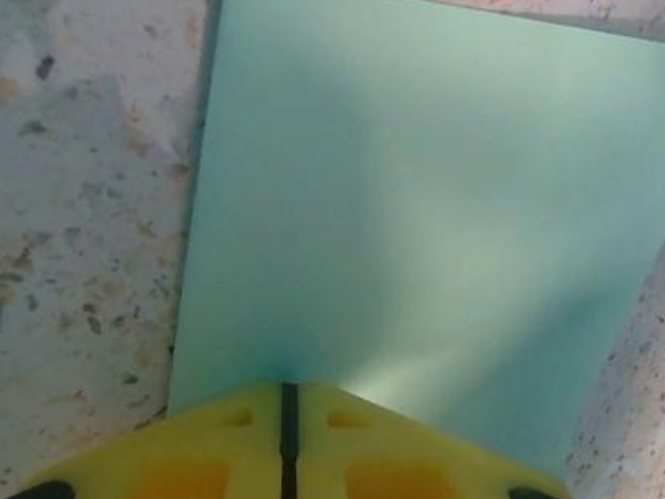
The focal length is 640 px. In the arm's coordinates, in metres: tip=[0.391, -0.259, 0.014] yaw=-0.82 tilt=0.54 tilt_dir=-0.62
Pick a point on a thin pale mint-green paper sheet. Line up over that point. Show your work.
Thin pale mint-green paper sheet: at (440, 188)
Where the gripper would land: (284, 407)
Error right in the picture ≈ 0.025 m
Error up in the picture ≈ 0.030 m
Picture right, in the arm's axes = (cos(yaw), sin(yaw)) = (cos(-0.82), sin(-0.82)) = (0.682, -0.731)
Picture up, in the arm's axes = (-sin(yaw), cos(yaw)) = (0.731, 0.682)
Move = error right · picture right + error up · picture up = 0.025 · (0.682, -0.731) + 0.030 · (0.731, 0.682) = (0.039, 0.002) m
Target = tip + move = (0.391, -0.259) + (0.039, 0.002) = (0.430, -0.257) m
Distance to move = √(0.039² + 0.002²) = 0.039 m
Lined up before moving (within 0.02 m)? 0.039 ≥ 0.02, so no
